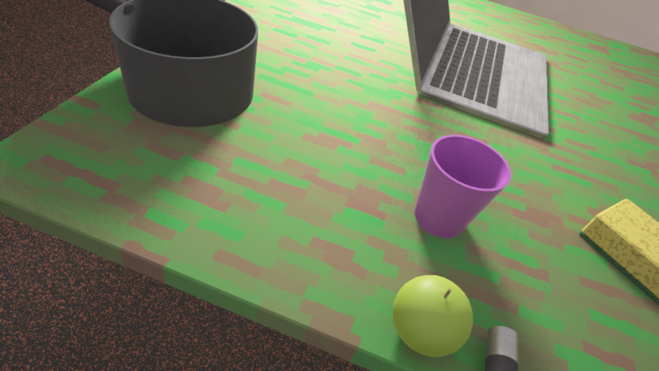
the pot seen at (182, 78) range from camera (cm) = 46
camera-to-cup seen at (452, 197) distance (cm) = 40
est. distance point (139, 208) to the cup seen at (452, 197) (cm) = 31
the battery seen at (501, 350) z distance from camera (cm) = 34
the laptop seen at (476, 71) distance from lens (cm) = 73
